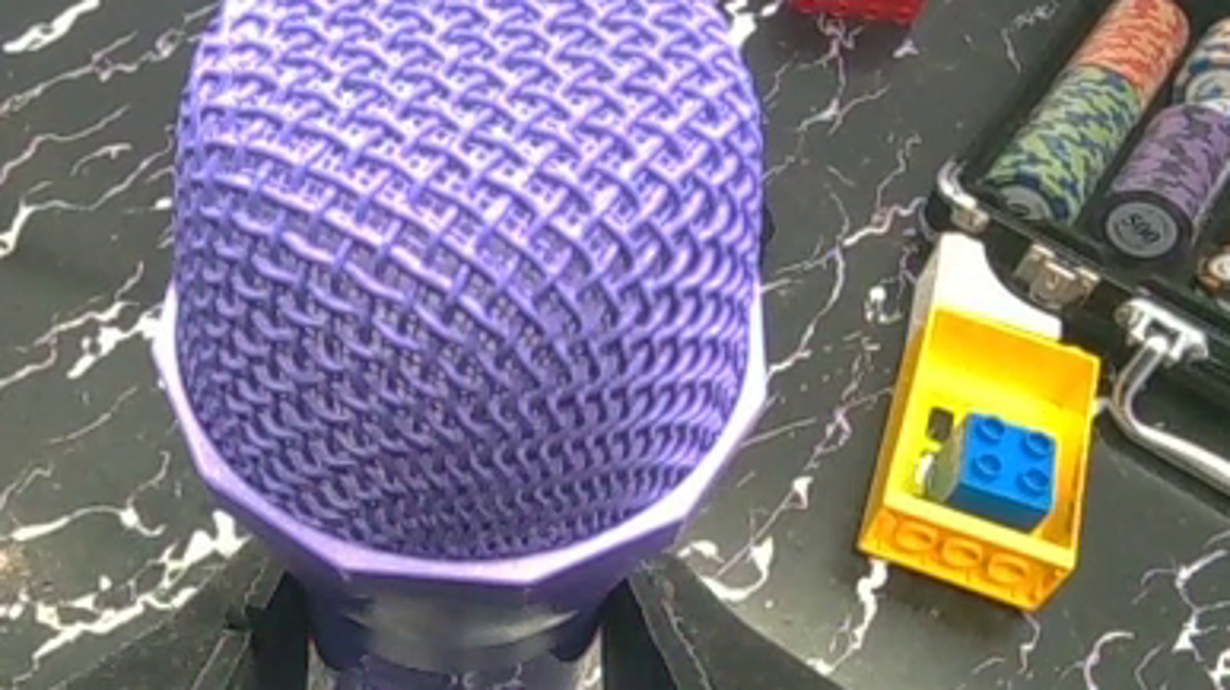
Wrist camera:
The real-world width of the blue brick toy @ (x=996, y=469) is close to 38 millimetres.
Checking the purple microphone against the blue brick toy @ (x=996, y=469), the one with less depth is the purple microphone.
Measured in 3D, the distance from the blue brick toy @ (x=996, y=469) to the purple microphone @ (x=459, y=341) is 387 millimetres.
